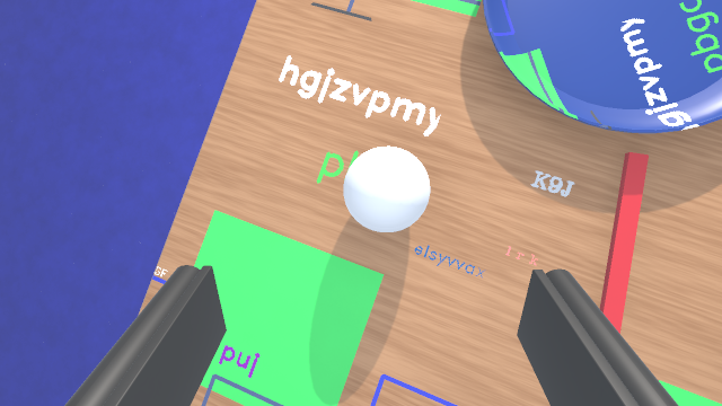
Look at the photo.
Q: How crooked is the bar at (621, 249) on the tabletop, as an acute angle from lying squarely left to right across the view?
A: 78°
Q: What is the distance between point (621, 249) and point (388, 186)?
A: 12.3 cm
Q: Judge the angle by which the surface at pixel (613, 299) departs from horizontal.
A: 0°
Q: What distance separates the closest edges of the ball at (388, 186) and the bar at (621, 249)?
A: 9.5 cm
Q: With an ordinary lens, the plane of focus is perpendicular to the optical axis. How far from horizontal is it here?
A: 9°
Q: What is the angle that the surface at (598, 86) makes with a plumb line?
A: 90°
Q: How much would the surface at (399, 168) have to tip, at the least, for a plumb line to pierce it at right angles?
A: 29°
